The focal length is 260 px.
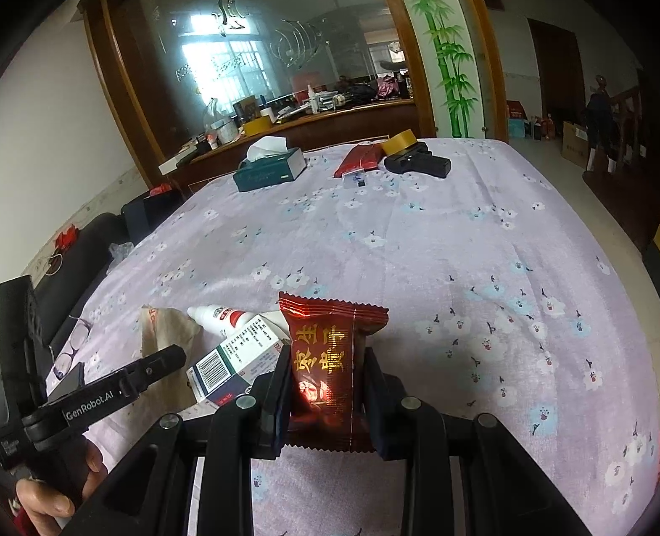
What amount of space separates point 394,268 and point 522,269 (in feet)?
0.418

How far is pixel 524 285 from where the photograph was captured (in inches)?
7.02

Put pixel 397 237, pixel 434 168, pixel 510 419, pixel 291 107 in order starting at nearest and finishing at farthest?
1. pixel 510 419
2. pixel 397 237
3. pixel 434 168
4. pixel 291 107

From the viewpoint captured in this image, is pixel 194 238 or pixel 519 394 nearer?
pixel 519 394

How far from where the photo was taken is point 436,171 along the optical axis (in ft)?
1.228

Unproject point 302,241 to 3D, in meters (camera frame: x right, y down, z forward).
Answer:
(-0.034, -0.033, 0.321)

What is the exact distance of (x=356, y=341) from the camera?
105 millimetres

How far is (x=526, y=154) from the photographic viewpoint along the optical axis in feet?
7.083

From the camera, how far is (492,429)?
0.185 ft

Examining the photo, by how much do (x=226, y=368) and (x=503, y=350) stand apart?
196mm

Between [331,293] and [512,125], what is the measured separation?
4.090m

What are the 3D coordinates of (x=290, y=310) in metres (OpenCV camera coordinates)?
(-0.018, 0.019, 0.117)

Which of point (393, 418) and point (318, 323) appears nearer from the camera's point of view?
point (393, 418)

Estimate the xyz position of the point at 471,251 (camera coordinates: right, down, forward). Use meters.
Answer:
(0.140, -0.019, 0.229)

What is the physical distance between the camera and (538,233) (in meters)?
0.218

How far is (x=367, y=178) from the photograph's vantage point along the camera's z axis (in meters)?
0.419

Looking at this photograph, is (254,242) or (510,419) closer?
(510,419)

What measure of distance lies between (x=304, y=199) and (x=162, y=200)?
1061 mm

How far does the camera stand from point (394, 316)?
0.199 meters

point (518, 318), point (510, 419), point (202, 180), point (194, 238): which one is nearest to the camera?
point (510, 419)

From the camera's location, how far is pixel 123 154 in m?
1.160

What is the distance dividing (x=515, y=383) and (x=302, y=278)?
8.54 inches

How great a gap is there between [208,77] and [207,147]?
382 mm
